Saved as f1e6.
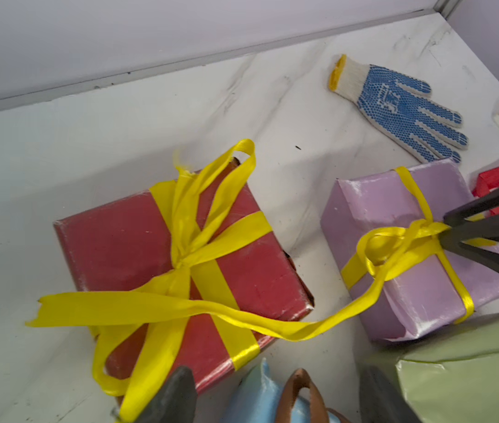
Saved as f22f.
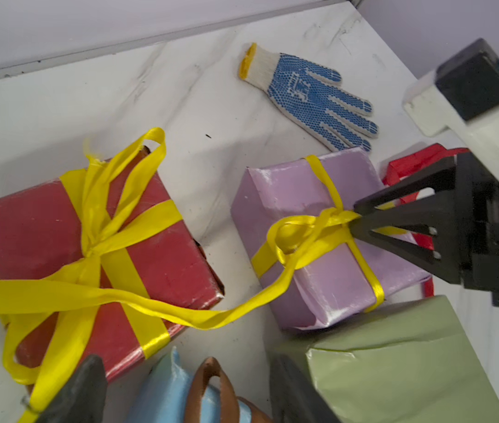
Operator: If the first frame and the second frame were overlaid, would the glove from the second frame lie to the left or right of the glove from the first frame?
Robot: Left.
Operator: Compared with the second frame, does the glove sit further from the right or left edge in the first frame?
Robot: Left.
